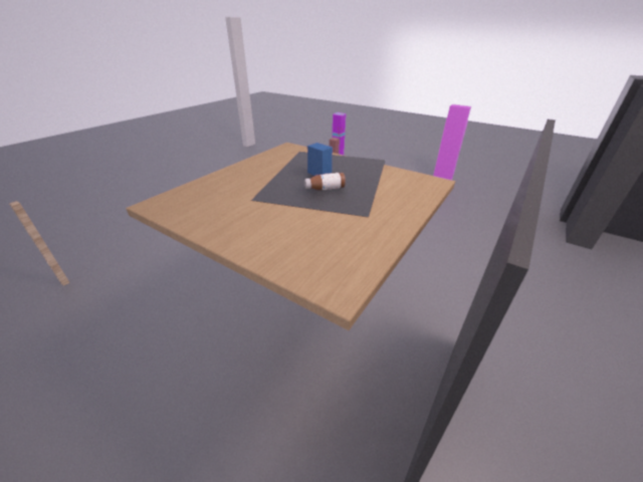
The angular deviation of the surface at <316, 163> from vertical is 0 deg.
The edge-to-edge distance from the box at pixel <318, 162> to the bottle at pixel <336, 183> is 5.5 cm.
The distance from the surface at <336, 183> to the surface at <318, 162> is 12.0 cm.
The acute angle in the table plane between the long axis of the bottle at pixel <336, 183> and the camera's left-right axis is 14 deg.
